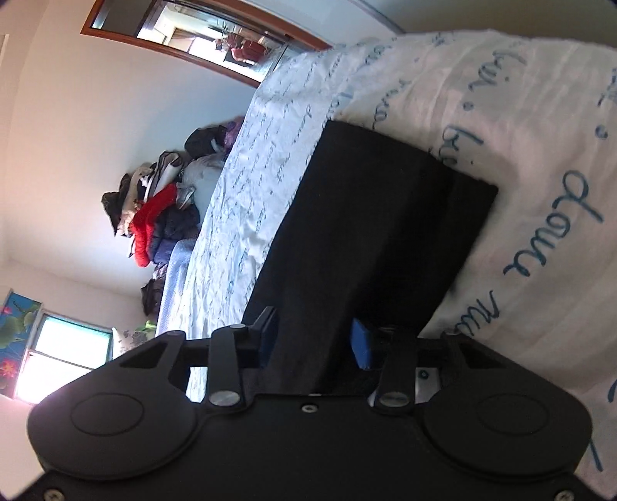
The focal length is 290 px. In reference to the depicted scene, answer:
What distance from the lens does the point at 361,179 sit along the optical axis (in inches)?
5.31

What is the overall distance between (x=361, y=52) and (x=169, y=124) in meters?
2.424

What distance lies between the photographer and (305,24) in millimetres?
1033

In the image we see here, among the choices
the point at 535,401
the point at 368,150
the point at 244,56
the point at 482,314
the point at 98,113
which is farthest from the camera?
the point at 244,56

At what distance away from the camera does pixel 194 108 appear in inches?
81.46

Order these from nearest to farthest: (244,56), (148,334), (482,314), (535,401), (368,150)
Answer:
(535,401) < (482,314) < (368,150) < (148,334) < (244,56)

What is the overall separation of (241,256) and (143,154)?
7.874 ft

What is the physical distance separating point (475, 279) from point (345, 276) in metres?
0.055

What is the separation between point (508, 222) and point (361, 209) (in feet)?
0.215

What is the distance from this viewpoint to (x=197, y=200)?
6.667ft

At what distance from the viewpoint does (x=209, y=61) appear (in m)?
1.894

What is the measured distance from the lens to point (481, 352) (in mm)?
74

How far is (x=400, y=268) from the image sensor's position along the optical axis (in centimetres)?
10.9

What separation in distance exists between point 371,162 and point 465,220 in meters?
0.056

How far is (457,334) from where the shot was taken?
3.96 inches

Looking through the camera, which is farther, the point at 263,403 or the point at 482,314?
the point at 482,314

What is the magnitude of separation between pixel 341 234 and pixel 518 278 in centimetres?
8.2

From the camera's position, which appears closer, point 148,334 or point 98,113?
point 98,113

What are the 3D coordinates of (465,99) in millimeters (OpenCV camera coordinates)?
(75, -74, 110)

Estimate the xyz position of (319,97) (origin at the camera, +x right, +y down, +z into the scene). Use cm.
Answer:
(0.7, -15.0, 25.0)

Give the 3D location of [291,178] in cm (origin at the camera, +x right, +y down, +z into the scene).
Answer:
(-1.9, -6.9, 26.5)

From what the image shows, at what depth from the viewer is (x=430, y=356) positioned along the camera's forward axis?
8.2 centimetres
